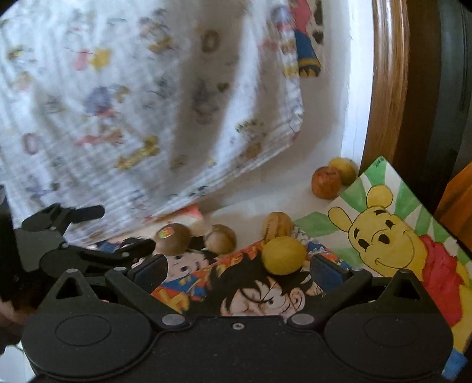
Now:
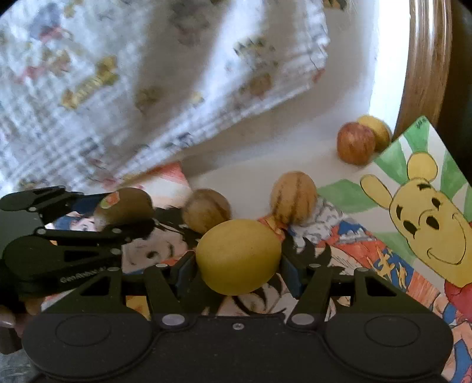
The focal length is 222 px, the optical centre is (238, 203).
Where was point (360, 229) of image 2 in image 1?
[321, 247]
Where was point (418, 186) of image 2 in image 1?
[375, 212]
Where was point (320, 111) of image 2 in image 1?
[299, 159]
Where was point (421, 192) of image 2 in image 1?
[377, 217]
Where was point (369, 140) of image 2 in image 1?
[335, 180]
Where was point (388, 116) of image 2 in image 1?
[355, 156]
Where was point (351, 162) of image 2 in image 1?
[322, 197]
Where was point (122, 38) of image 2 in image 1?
[161, 123]
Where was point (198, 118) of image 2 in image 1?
[212, 175]
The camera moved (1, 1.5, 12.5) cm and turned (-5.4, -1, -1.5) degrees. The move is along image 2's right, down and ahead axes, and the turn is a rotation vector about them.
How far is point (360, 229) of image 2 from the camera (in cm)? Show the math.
In image 1: (321, 247)
Lens distortion: too large to triangulate
Depth ~ 19.9 cm
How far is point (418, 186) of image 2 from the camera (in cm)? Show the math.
In image 1: (375, 212)
Lens distortion: too large to triangulate
Depth ~ 24.5 cm
